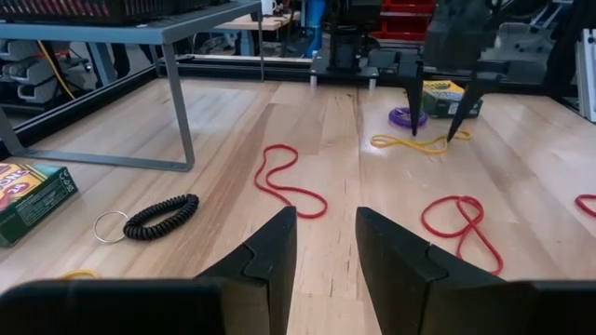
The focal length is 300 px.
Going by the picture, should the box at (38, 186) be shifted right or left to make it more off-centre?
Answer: left
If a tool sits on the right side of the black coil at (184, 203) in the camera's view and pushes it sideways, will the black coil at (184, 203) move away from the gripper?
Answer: yes
